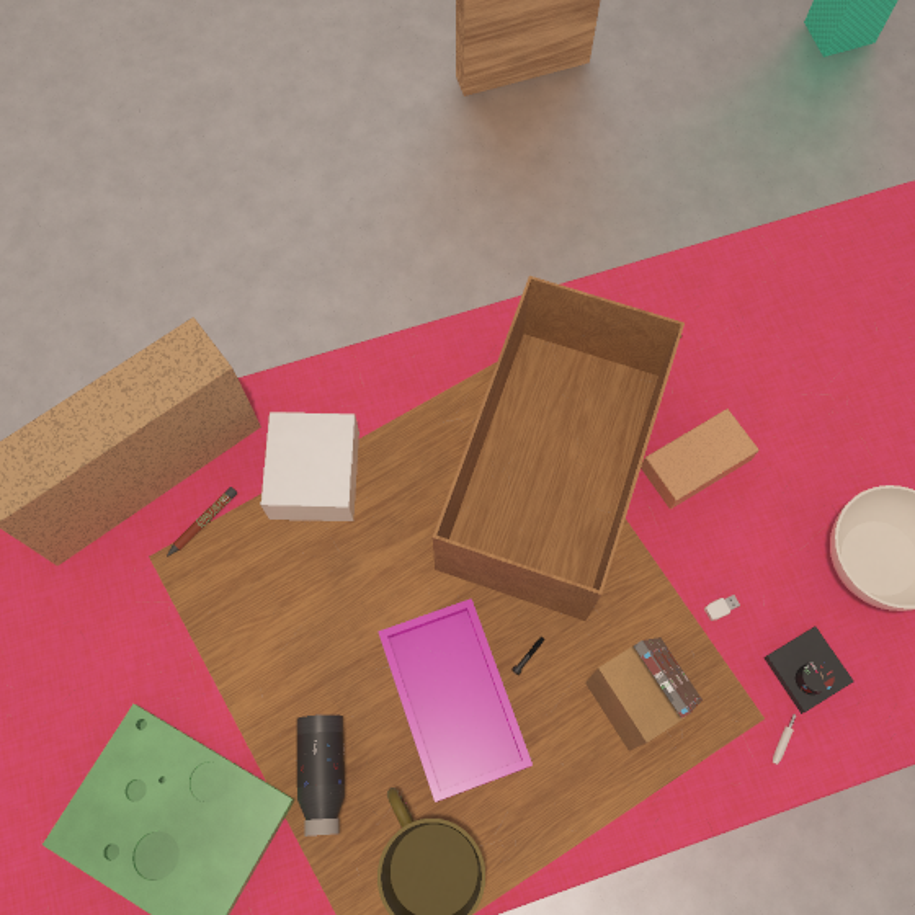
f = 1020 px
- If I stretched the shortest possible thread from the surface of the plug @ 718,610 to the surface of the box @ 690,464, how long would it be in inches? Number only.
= 3.9
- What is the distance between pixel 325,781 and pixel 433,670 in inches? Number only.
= 5.6
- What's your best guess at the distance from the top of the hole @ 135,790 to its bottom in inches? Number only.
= 0.3
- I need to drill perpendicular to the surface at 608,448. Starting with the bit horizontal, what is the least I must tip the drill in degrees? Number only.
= 90
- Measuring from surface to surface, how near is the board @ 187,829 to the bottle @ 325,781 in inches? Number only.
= 0.2
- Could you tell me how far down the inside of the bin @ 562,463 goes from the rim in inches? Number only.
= 4.5
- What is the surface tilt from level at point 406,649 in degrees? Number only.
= 0
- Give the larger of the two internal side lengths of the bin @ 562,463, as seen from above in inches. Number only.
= 10.6
